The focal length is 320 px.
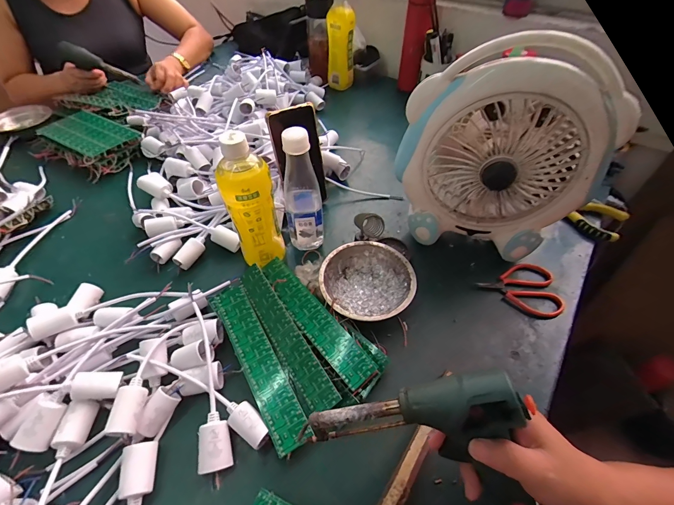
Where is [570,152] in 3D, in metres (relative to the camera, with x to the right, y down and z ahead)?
(0.307, -0.131, 0.422)

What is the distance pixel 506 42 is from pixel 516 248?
10.82 inches

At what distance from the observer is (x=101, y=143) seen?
632 mm

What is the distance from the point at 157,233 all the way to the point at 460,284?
47.5cm

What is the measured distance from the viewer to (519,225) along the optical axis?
47.0 cm

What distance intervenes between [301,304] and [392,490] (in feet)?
0.70

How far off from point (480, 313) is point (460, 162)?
0.677ft

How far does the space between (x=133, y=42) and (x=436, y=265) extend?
108.0 centimetres

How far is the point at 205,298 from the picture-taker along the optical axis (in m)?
0.44

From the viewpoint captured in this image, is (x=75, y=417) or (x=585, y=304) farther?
(x=585, y=304)

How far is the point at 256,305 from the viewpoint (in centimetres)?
41.1

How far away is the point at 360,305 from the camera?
0.45 metres

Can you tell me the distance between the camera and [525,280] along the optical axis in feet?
1.57

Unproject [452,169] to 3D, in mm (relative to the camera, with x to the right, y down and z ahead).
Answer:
(161, -116, 447)

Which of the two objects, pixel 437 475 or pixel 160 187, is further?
pixel 160 187

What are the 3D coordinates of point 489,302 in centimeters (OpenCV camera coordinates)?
(21.7, 7.2, 45.6)

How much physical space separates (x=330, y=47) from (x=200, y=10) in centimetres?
59.7

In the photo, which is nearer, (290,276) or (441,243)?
(290,276)

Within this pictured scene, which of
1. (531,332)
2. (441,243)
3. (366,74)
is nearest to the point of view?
(531,332)

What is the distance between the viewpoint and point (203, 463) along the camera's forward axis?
317mm

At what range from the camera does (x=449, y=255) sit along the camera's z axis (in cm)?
50.6

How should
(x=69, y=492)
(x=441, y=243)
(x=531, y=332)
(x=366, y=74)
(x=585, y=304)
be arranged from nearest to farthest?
(x=69, y=492)
(x=531, y=332)
(x=441, y=243)
(x=366, y=74)
(x=585, y=304)

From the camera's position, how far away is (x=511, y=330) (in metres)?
0.43
